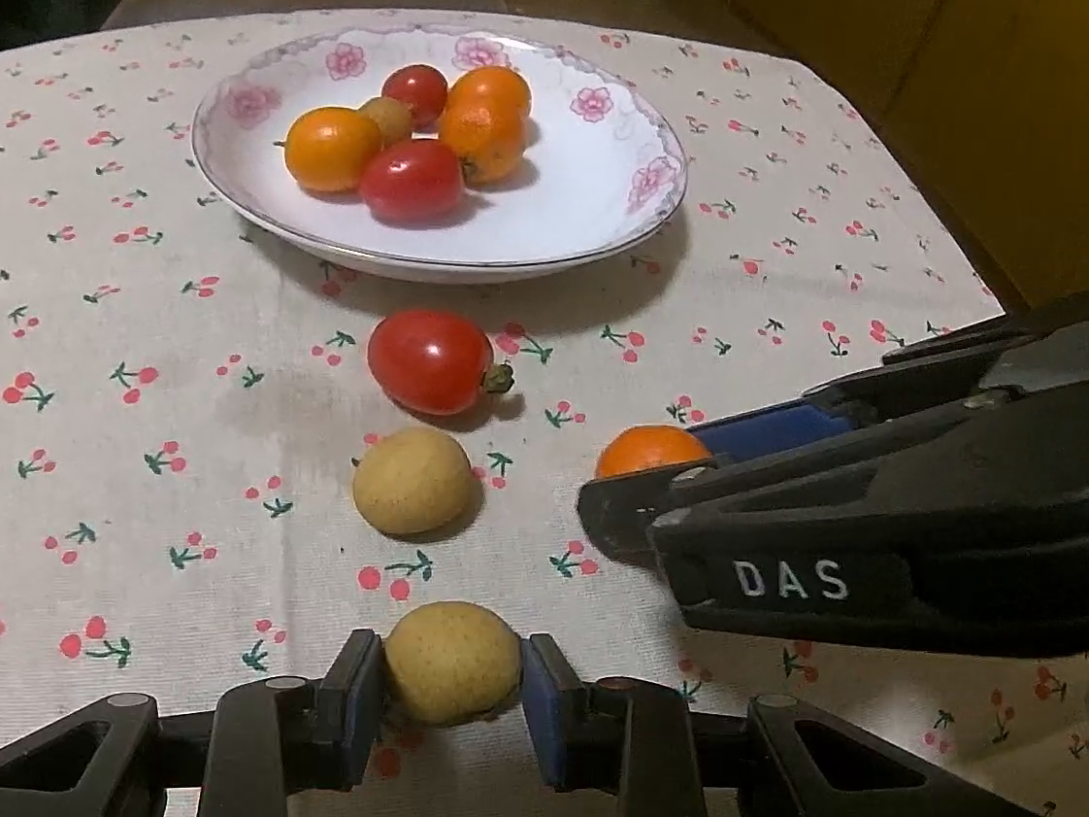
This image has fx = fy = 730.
The red tomato at (428,360) is the destination. Which way should the white floral plate at (601,176) be pushed: left or right?
=> left
To get to the white floral plate at (601,176) in this view, which way must the orange at (331,146) slide, left or right?
=> right
To get to the orange at (331,146), what vertical direction in the photo does the red tomato at (428,360) need to move in?
=> up
From the camera's viewpoint, does the tan round fruit at (455,659) sit closer or farther than the white floral plate at (601,176)?
=> closer
If the robot picked up the orange at (331,146) and set it down at the tan round fruit at (455,659), would the object move farther from the camera or closer to the camera?
=> closer
